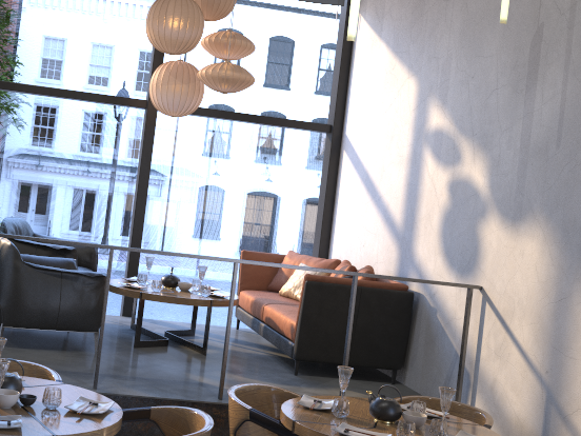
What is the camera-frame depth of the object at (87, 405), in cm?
413.0
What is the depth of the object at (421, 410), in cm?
491.1
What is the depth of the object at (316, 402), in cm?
476.7
